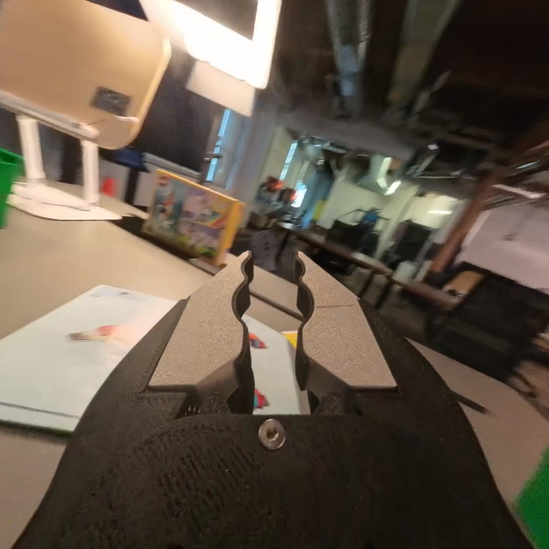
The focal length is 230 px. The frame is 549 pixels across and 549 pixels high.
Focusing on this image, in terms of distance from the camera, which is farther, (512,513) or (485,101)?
(485,101)

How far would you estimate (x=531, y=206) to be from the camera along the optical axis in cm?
487.0

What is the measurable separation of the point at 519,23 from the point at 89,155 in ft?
13.715

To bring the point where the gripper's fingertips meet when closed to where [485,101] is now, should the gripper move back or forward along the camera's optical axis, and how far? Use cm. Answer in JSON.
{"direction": "forward", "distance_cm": 308.7}

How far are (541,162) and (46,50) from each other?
5103 millimetres

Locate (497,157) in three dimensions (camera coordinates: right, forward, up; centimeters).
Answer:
(365.5, 377.7, 191.1)

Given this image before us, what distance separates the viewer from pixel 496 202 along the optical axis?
184.20 inches

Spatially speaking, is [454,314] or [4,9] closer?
[4,9]

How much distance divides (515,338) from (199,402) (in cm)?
216.9

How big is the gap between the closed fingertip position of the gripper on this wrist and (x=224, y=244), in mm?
348

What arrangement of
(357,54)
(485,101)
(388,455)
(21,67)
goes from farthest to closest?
(485,101) > (357,54) > (21,67) > (388,455)

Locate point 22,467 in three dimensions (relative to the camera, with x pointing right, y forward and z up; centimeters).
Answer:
(-13.0, 11.9, -10.0)

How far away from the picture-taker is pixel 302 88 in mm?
4575

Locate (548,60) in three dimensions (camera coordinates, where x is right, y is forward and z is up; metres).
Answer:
(3.076, 2.583, 2.403)

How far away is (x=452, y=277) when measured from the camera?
2.116m

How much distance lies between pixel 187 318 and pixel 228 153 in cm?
550.3

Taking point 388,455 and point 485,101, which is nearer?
point 388,455

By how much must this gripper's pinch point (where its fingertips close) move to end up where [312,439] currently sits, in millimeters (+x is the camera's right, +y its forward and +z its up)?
(9, -104, -49)

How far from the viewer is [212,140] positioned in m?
0.691

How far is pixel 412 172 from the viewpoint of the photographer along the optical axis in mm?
4874

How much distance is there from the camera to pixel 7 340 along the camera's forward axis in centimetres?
17.7

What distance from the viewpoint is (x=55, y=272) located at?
277 millimetres

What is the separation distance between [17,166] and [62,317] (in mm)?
242

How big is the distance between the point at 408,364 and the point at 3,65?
77.7 cm

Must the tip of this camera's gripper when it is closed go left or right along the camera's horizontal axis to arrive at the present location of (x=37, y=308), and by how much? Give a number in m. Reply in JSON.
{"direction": "left", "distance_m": 0.223}

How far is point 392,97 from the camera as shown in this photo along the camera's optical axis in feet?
11.001

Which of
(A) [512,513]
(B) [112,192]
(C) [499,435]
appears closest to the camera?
(A) [512,513]
